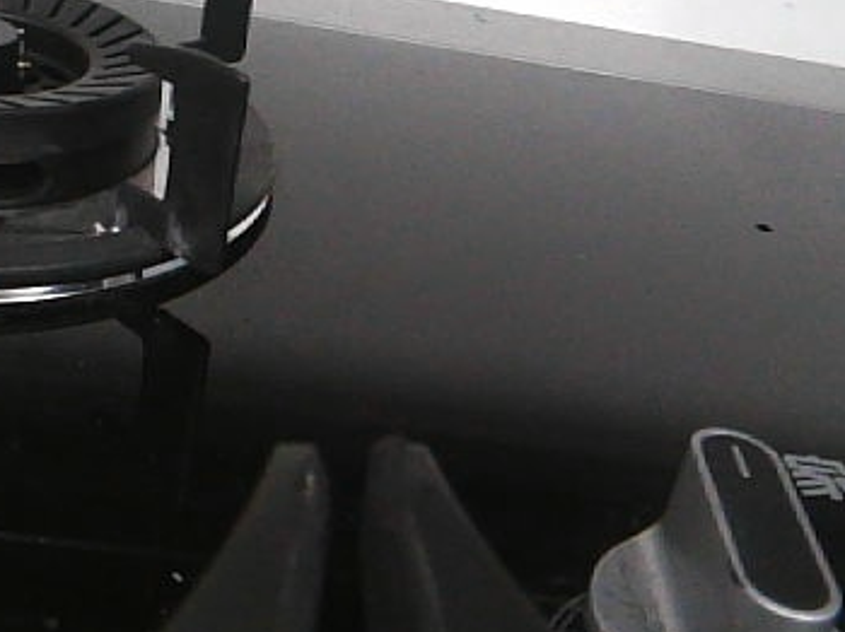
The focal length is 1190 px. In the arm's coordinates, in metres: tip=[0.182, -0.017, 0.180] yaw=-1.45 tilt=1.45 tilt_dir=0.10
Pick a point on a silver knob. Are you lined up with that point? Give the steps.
Silver knob: at (735, 592)
Where the gripper would land if lowered vertically: below the picture
Gap right in the picture ≈ 0.064 m
Gap up in the picture ≈ 0.041 m
Picture right, in the arm's axes = (cos(yaw), sin(yaw)) = (cos(-1.45), sin(-1.45)) = (0.121, -0.993)
Picture up, in the arm's axes = (-sin(yaw), cos(yaw)) = (0.993, 0.121)
Move = gap right × picture right + gap up × picture up = 0.064 × (0.121, -0.993) + 0.041 × (0.993, 0.121) = (0.048, -0.059) m
Goal = tip + move = (0.182, -0.017) + (0.048, -0.059) = (0.230, -0.076) m
Length of the move = √(0.048² + (-0.059)²) = 0.076 m
Lined up (within 0.02 m)? 0.076 ≥ 0.02, so no
